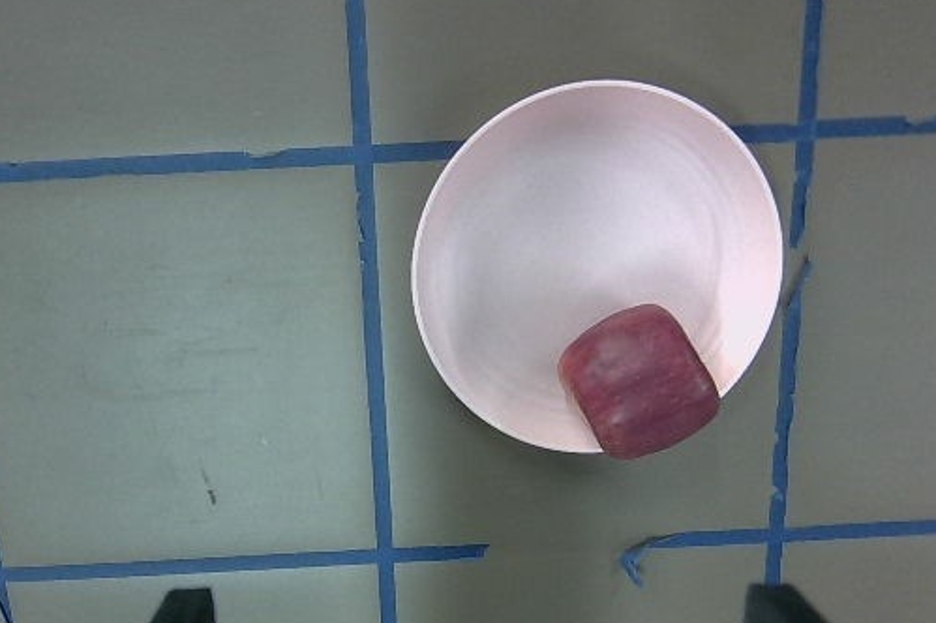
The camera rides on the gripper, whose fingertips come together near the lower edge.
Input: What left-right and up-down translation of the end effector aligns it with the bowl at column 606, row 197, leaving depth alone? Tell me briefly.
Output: The offset is 85 millimeters right and 76 millimeters up.
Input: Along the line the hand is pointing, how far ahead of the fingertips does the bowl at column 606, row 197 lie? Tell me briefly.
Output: The bowl at column 606, row 197 is 342 millimeters ahead.
